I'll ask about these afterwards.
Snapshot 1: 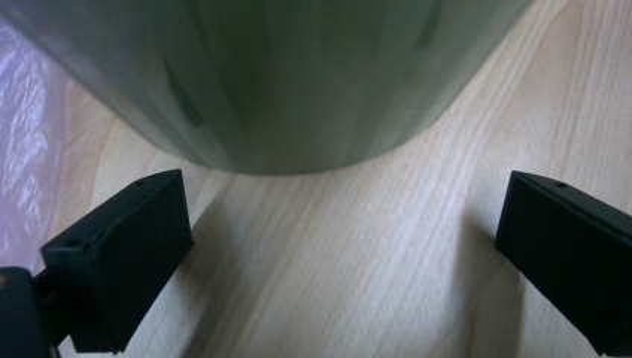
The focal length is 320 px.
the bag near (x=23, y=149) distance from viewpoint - 10.8 centimetres
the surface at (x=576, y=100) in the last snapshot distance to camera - 11.7 centimetres
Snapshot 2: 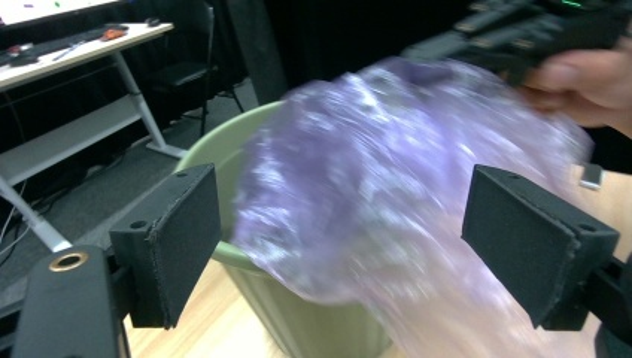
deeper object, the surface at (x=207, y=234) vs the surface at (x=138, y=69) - The surface at (x=138, y=69)
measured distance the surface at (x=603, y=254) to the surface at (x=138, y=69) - 232.5 centimetres
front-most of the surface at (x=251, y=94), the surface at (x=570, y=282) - The surface at (x=570, y=282)
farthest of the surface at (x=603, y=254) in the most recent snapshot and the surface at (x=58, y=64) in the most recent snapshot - The surface at (x=58, y=64) in the most recent snapshot
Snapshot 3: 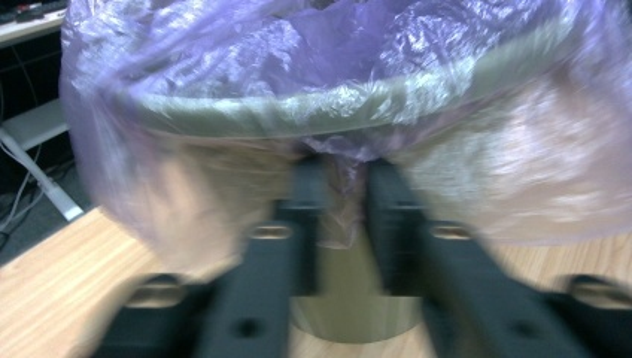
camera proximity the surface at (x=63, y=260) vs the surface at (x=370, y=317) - The surface at (x=370, y=317)
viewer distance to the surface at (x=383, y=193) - 8.6 centimetres
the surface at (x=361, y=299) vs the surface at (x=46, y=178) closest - The surface at (x=361, y=299)
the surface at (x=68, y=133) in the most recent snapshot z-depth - 174.9 centimetres
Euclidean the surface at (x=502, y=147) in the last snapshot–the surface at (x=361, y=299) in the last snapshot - 12.1 centimetres
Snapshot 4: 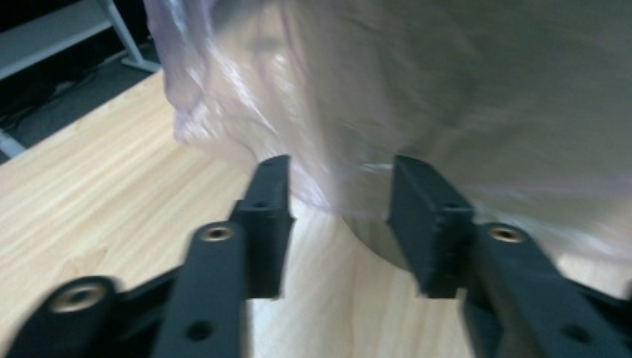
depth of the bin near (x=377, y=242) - 20.2 centimetres
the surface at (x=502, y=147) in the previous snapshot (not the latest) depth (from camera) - 11.0 centimetres
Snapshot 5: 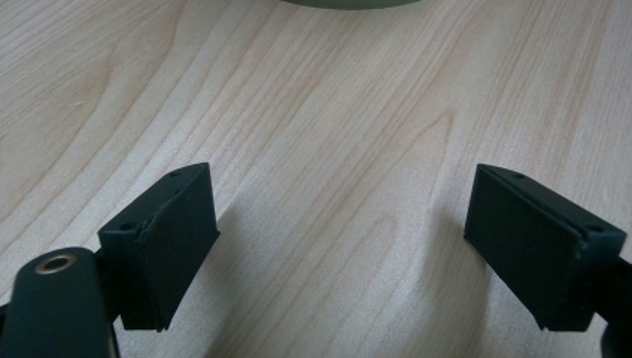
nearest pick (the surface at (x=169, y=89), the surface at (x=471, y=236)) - The surface at (x=471, y=236)
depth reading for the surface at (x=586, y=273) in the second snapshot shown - 6.4 centimetres
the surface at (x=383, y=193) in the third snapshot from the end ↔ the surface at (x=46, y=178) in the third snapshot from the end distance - 196.2 centimetres
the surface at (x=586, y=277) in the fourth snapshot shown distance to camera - 18.0 centimetres
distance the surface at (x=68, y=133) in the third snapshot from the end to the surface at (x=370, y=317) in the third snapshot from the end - 210.1 centimetres
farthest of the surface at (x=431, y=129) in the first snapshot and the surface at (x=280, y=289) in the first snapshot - The surface at (x=431, y=129) in the first snapshot
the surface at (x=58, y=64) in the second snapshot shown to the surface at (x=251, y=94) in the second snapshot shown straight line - 136.5 centimetres
